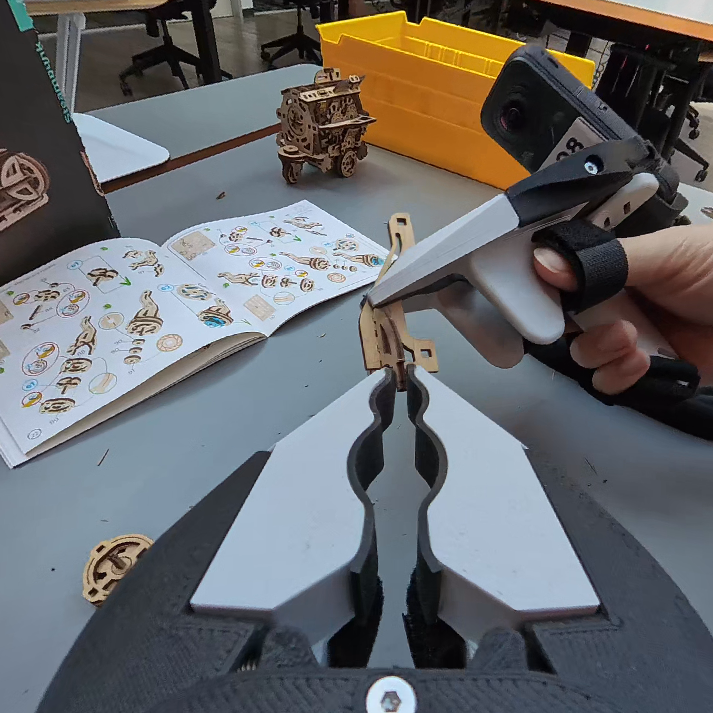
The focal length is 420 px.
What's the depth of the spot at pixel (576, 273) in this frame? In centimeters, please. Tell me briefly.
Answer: In this image, the depth of the spot at pixel (576, 273) is roughly 15.8 cm.
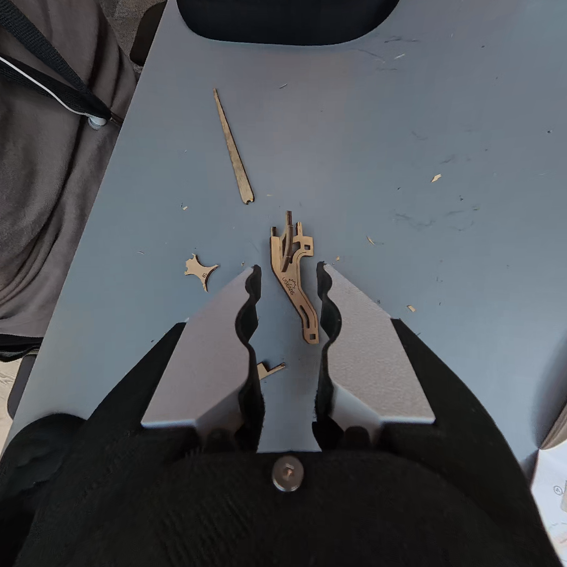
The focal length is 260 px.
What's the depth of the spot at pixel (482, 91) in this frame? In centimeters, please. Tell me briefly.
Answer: In this image, the depth of the spot at pixel (482, 91) is roughly 16.2 cm.
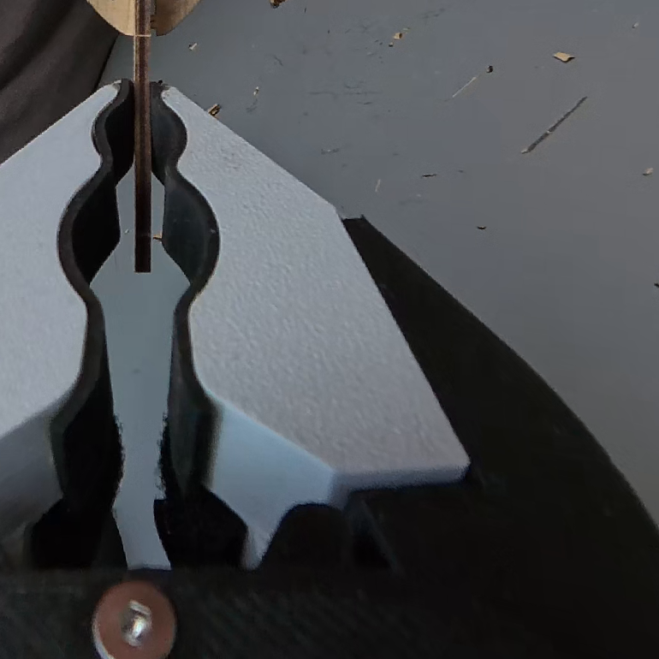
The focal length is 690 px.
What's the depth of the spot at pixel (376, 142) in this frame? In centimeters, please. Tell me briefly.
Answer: In this image, the depth of the spot at pixel (376, 142) is roughly 20.6 cm.
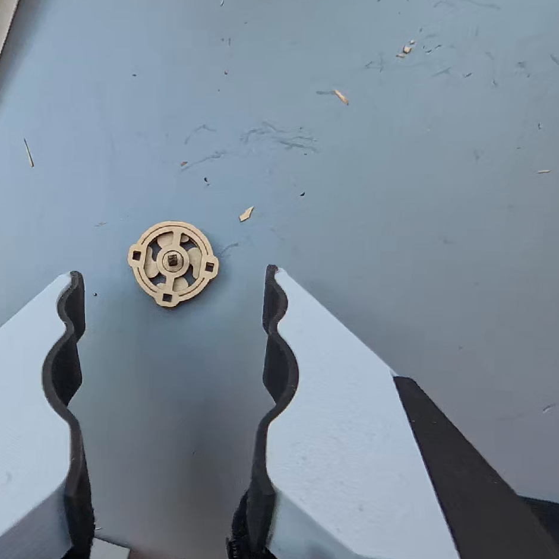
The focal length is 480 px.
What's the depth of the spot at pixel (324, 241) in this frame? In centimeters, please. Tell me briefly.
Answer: In this image, the depth of the spot at pixel (324, 241) is roughly 18.6 cm.
